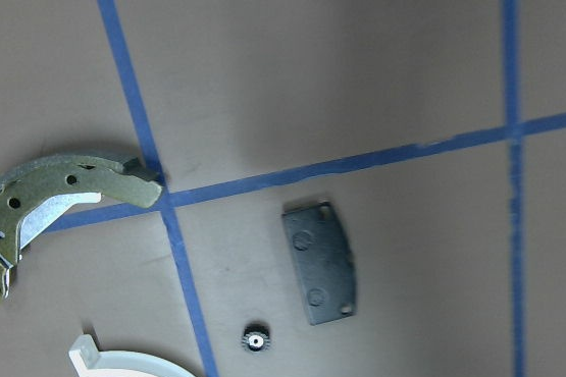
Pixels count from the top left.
Determine the physical width of the small black toothed bearing gear.

20 mm

What's the camera depth reading for the small black toothed bearing gear?

359 mm

